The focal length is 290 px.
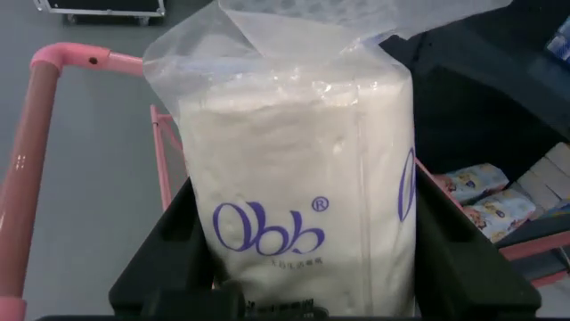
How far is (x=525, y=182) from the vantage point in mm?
766

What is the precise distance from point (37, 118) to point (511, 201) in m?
0.872

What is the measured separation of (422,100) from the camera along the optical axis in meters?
0.678

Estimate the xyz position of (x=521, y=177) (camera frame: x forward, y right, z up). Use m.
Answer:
(0.775, 0.635, -0.032)

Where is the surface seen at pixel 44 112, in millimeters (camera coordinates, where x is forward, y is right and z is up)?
(333, -265, 59)

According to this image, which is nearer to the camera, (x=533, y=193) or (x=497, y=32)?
(x=497, y=32)

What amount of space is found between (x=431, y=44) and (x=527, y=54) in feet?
0.505

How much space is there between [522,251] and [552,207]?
13.1 cm

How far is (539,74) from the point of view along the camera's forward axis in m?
0.400

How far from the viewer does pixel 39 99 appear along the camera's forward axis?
34.1 cm

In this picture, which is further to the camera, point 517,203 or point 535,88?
point 517,203

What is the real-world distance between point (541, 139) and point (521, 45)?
51.4 cm

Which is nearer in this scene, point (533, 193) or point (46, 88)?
point (46, 88)

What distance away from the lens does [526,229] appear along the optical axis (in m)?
0.752

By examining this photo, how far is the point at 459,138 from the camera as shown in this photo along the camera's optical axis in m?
0.820

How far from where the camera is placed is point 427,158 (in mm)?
824

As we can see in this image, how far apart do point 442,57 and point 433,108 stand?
215 mm

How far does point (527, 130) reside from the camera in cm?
82.9

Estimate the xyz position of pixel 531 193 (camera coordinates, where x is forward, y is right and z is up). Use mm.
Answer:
(757, 646, -73)

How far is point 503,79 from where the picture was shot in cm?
43.4

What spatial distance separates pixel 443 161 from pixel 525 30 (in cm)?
39.8
